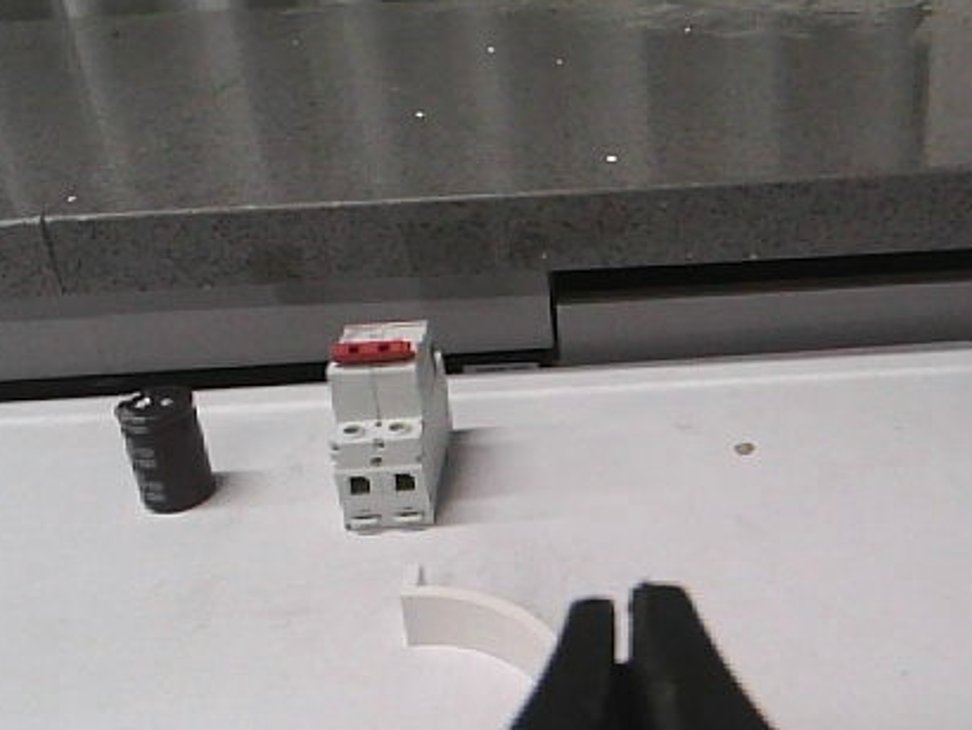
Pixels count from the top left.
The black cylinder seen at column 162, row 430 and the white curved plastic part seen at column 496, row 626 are 178 mm apart.
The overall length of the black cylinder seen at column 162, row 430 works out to 53 mm.
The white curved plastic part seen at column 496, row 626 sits 394 mm from the camera.
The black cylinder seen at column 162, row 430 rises 48 mm from the table.
